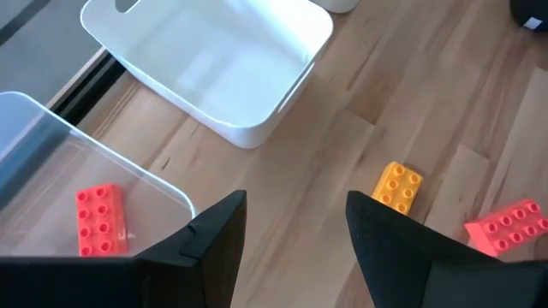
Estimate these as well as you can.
Splitting the image with a vertical line between the red-orange studded block @ (515, 225) and the orange-yellow block @ (395, 192), is the orange-yellow block @ (395, 192) in the left or right part?
Left
To carry something from the red-orange studded block @ (515, 225) over to the orange-yellow block @ (395, 192), which direction in the camera image does the arm travel, left or right?
Left
